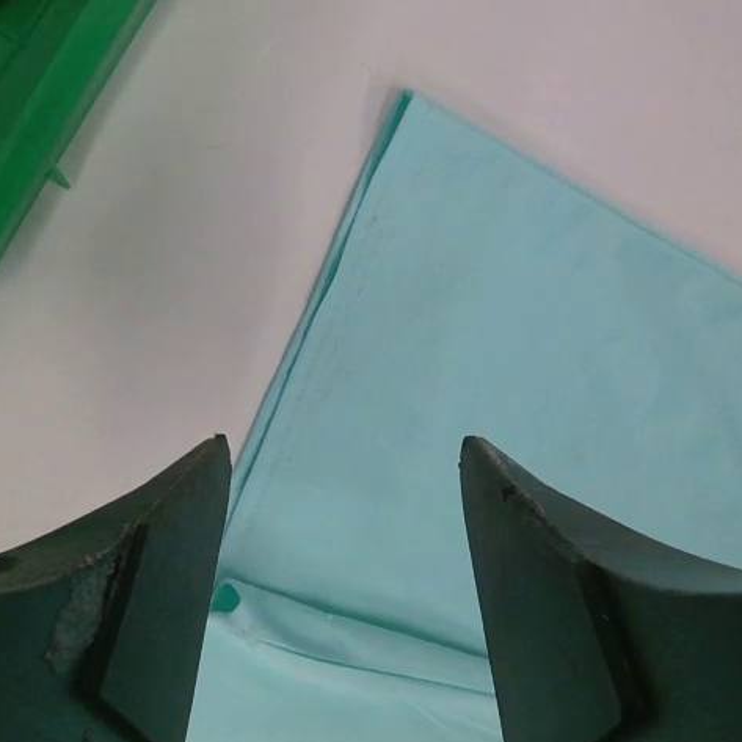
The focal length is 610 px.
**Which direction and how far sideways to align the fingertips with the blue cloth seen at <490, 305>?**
Right: 0.068 m.

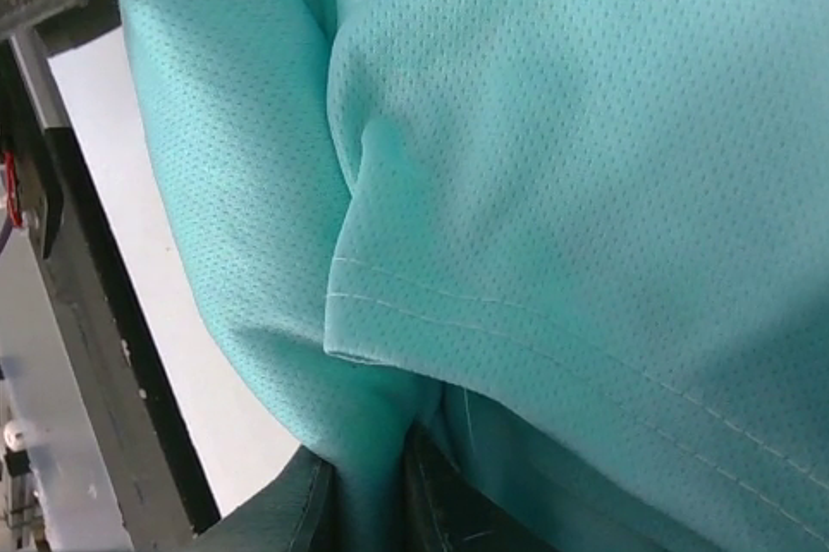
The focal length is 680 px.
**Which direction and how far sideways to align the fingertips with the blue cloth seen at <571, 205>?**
Right: 0.030 m.

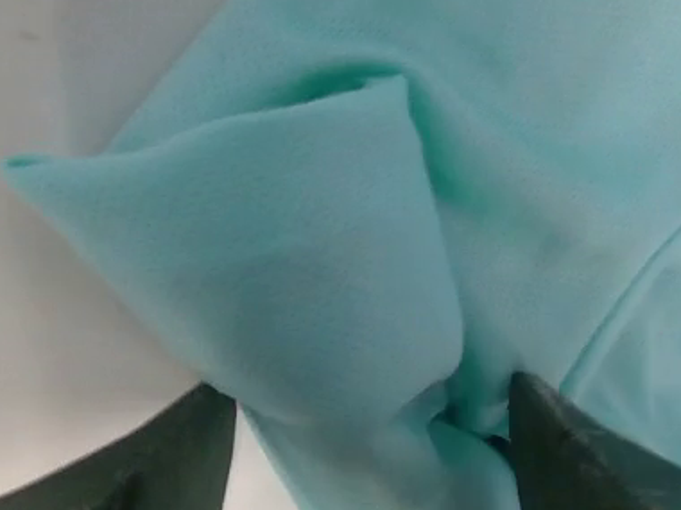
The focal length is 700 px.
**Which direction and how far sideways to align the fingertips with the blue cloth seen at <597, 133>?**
Right: 0.046 m.

